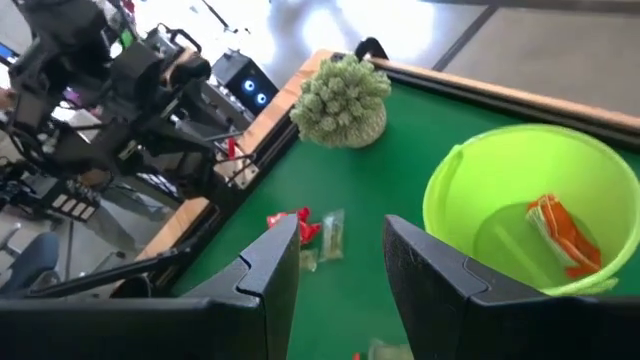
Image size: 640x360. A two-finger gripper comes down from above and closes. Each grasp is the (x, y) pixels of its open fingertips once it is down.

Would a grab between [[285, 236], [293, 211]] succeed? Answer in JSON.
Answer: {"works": false, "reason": "misses"}

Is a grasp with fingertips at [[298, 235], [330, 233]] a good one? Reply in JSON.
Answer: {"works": true}

